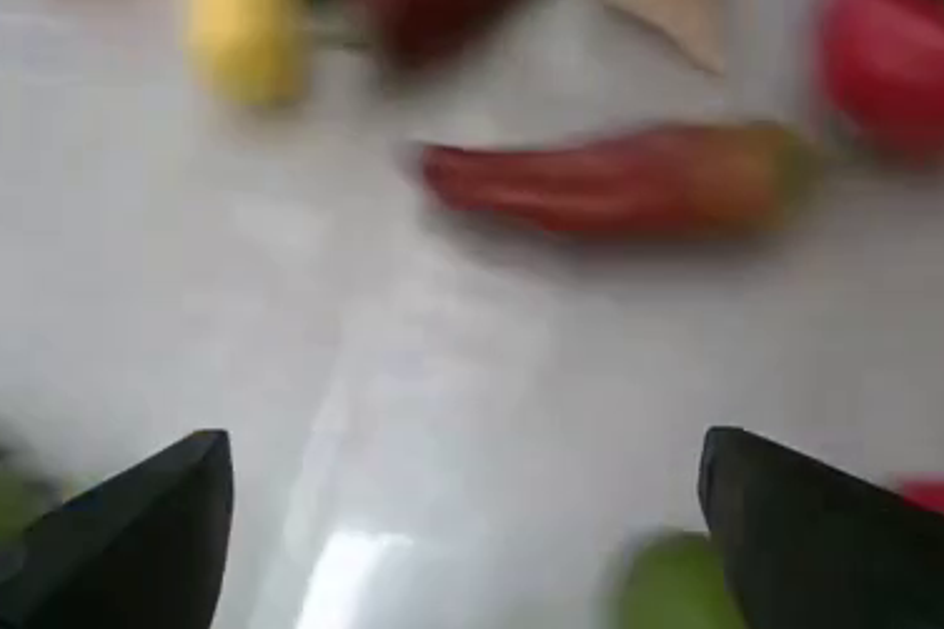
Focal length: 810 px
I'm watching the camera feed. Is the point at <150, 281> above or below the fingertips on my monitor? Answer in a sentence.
The point at <150, 281> appears above the fingertips in the frame.
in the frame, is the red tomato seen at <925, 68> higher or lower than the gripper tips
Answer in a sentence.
In the frame, the red tomato seen at <925, 68> appears higher than the gripper tips.
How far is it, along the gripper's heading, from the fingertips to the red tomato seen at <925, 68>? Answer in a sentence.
The fingertips would draw even with the red tomato seen at <925, 68> after a forward move of 14.8 centimeters.
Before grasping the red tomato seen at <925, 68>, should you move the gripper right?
yes
